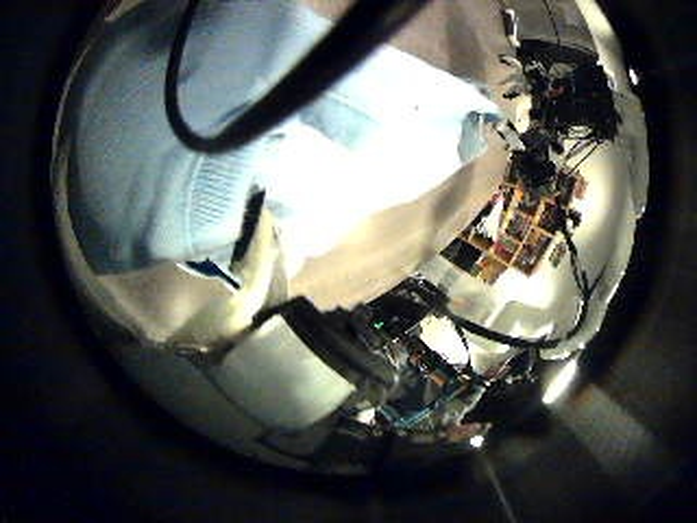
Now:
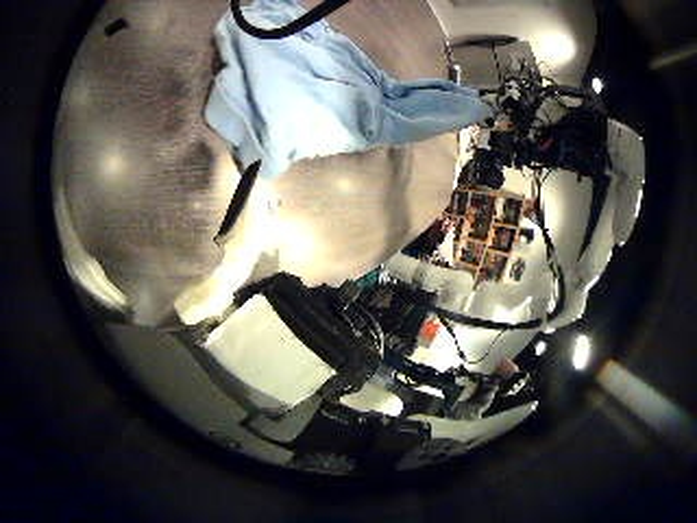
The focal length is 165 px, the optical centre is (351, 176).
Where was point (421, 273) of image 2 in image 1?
[450, 278]
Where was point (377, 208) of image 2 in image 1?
[393, 242]
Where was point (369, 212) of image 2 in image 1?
[379, 251]
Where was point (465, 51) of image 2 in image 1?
out of view
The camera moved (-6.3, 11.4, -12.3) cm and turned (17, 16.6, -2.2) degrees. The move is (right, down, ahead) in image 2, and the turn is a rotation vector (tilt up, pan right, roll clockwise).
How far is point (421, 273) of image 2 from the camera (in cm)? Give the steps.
Match in image 1: (450, 278)
Lens distortion: too large to triangulate
Estimated depth ≈ 47.8 cm
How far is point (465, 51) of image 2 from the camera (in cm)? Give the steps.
Match in image 1: out of view, so can't triangulate
Estimated depth ≈ 152.4 cm
